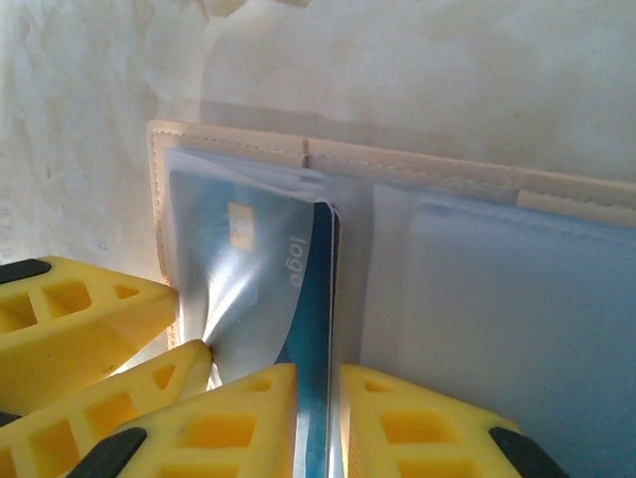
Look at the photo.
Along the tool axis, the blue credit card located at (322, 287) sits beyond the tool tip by one centimetre.
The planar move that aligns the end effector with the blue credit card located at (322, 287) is zero centimetres right and two centimetres up.
